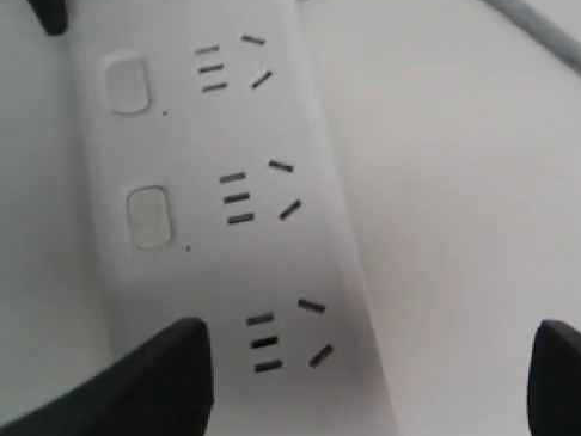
In the photo, the power strip located at (221, 219) is found to the left of the gripper.
The estimated depth of the power strip located at (221, 219) from the camera is 168 mm.
